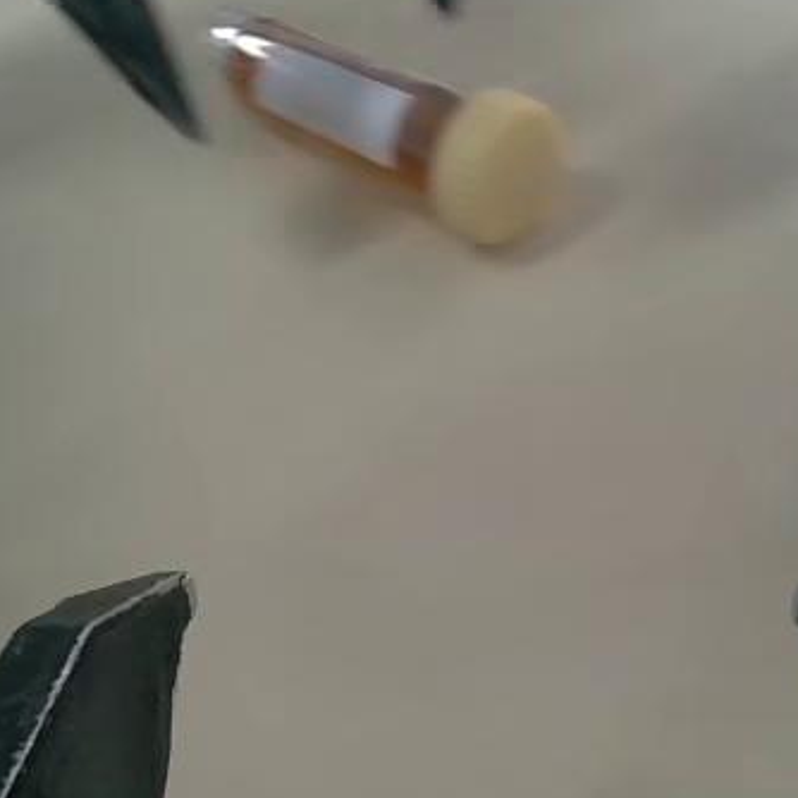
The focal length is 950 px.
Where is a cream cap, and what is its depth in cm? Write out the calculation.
Position in the image: (498, 166)
Opposite edges: (475, 239), (522, 96)
Size in pixels = √((522 - 475)² + (239 - 96)²) = 151 px
Physical size ≈ 3.4 cm
Depth = focal length · physical size / size in pixels = 950 · 3.4 / 151 = 21.4 cm
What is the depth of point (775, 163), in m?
0.231
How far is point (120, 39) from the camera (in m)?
0.188
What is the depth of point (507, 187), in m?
0.222
